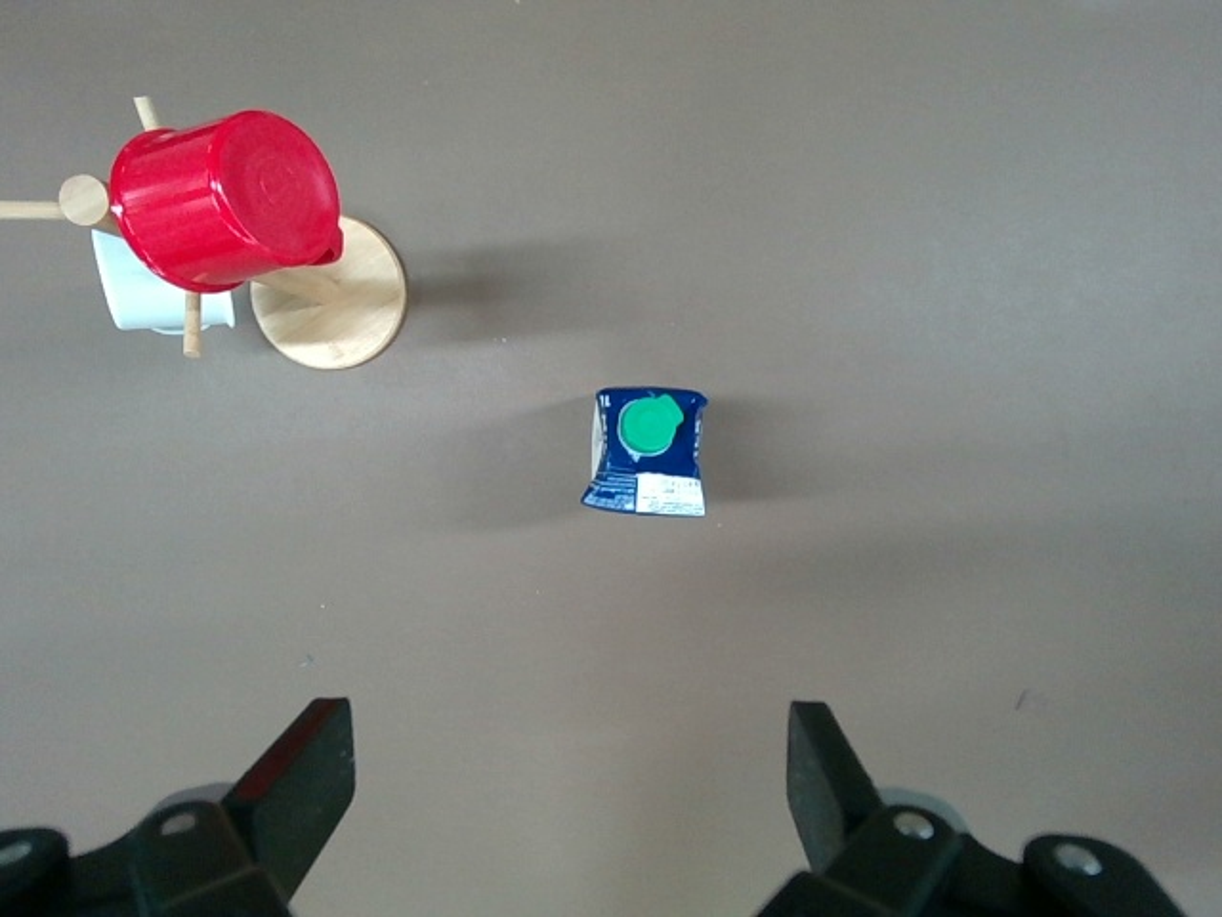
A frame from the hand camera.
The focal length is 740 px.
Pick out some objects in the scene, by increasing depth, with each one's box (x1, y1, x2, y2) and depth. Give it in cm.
- red mug: [111, 111, 344, 292], 30.6 cm
- blue snack packet: [582, 388, 706, 516], 41.4 cm
- white mug: [92, 231, 235, 334], 43.3 cm
- wooden mug rack: [0, 97, 409, 369], 59.3 cm

